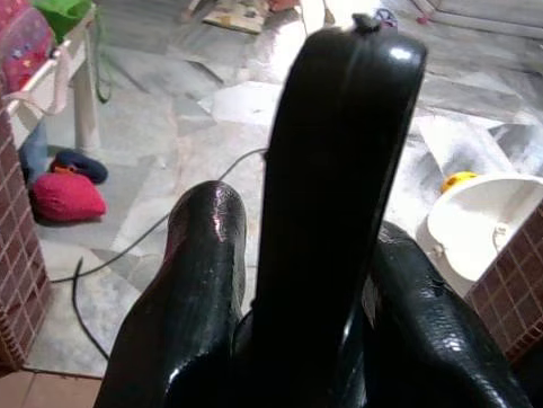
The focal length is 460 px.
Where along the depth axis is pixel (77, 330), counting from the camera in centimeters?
89.8 cm.
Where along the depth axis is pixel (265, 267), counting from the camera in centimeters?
6.2 cm.
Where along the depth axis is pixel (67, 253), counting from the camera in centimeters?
101.2 cm.
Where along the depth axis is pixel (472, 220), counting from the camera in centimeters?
122.3 cm.
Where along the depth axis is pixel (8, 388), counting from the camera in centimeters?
81.0 cm.
